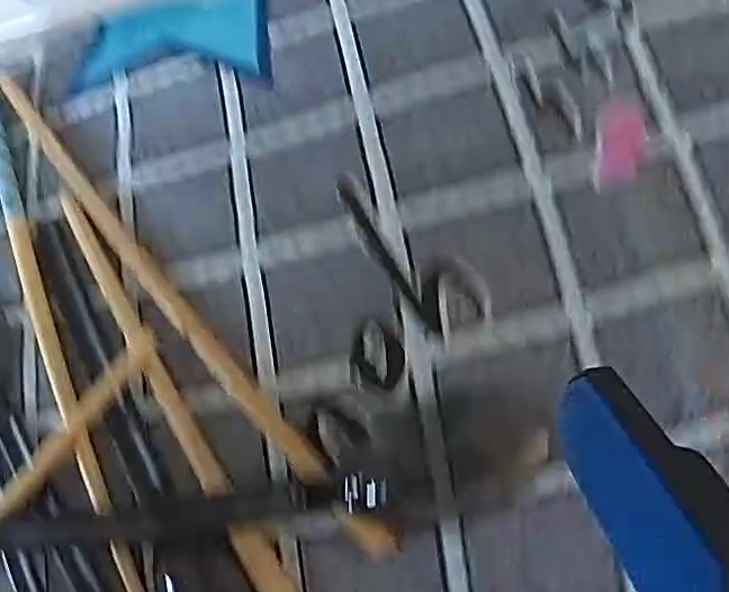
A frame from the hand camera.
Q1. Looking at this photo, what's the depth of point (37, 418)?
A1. 20.9 cm.

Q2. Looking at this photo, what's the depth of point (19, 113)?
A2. 24.6 cm.

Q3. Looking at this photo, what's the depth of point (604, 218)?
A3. 17.7 cm.

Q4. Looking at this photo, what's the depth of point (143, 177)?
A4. 22.2 cm.

